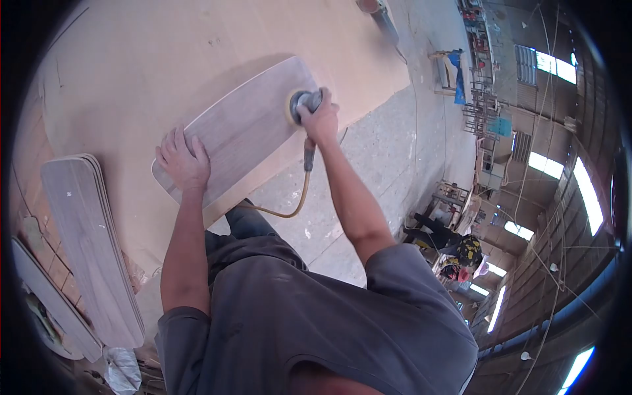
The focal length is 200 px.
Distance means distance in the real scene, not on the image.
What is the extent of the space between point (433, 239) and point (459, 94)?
2481 mm

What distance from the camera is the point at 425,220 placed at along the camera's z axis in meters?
3.65

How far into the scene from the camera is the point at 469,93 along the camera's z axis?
2.48m

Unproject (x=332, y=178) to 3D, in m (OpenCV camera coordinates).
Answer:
(0.023, -0.039, 0.394)

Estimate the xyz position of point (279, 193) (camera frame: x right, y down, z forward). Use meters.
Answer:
(-0.302, -0.041, 1.465)

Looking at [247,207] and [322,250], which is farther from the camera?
[322,250]

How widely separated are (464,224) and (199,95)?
12.872ft

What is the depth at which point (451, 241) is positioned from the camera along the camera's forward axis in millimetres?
2636

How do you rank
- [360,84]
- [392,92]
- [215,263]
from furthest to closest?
1. [392,92]
2. [360,84]
3. [215,263]

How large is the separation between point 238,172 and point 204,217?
0.536ft

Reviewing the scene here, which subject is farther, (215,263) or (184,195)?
(215,263)

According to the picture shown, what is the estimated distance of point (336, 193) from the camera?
1.265 feet

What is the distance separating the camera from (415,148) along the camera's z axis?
2.81 metres

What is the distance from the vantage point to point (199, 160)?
0.35m

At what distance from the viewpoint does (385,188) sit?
2.41m

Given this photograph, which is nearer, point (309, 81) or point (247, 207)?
point (309, 81)

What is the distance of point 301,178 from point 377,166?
1.01 meters

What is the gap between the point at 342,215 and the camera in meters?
0.38

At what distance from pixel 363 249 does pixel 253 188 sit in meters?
0.35

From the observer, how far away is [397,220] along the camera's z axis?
9.880 feet

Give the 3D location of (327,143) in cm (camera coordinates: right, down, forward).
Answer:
(1.4, -11.2, 39.6)

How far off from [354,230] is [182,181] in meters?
0.36

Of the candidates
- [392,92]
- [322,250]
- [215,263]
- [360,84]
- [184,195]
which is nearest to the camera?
[184,195]
